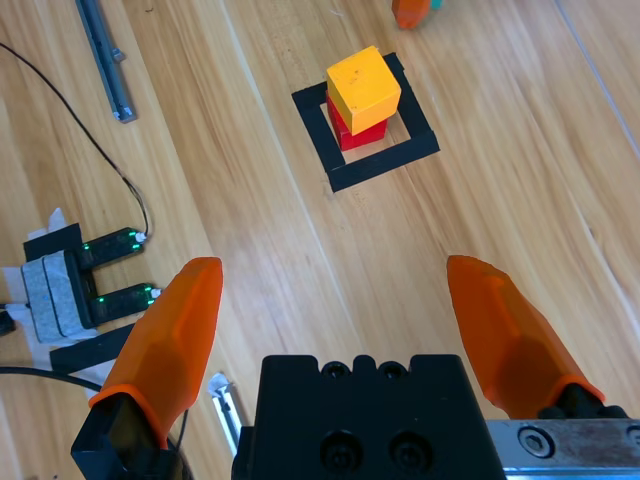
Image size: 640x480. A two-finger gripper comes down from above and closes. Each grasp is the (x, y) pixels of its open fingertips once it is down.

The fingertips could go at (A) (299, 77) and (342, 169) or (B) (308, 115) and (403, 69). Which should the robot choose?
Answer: B

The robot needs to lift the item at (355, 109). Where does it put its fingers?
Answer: [[349, 50], [371, 155]]

